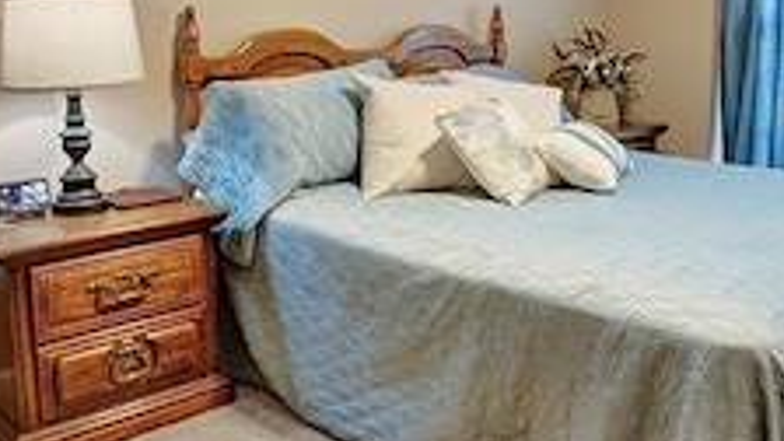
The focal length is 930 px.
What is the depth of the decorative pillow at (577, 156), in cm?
307.4
